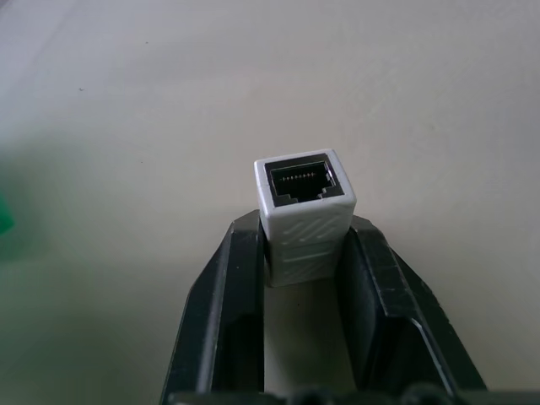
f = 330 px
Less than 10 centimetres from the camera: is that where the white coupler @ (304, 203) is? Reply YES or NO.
YES
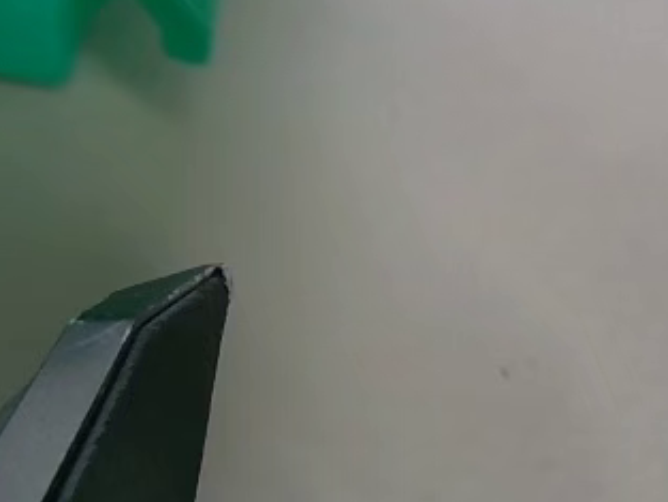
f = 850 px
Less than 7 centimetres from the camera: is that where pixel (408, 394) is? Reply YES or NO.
NO
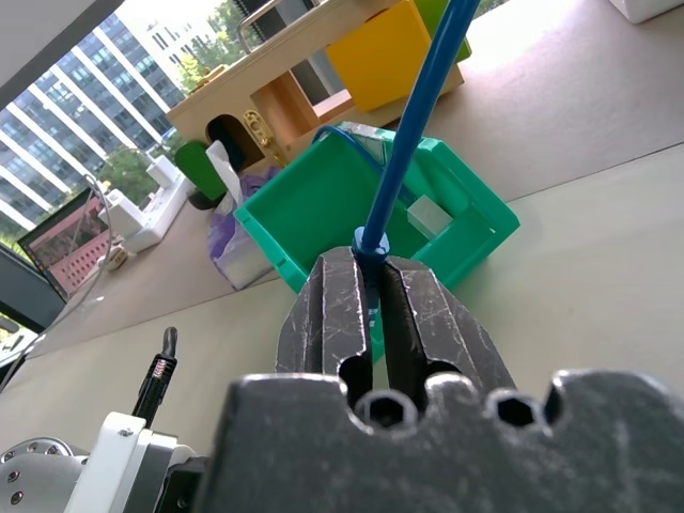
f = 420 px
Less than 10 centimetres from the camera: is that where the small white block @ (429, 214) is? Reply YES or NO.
NO
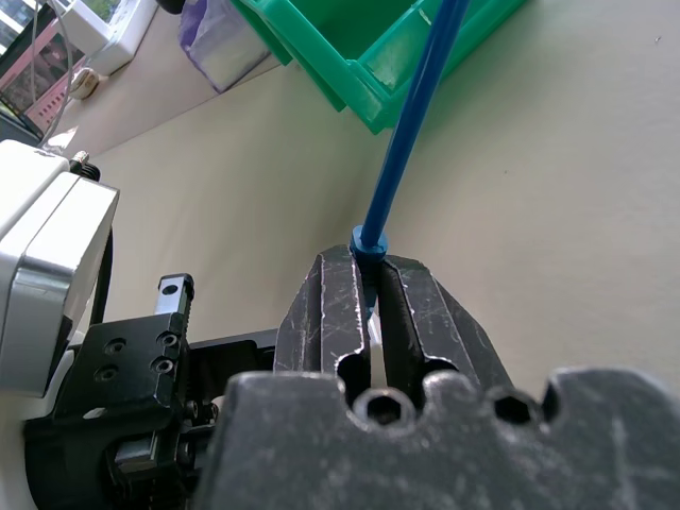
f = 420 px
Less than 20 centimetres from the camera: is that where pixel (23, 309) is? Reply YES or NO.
YES
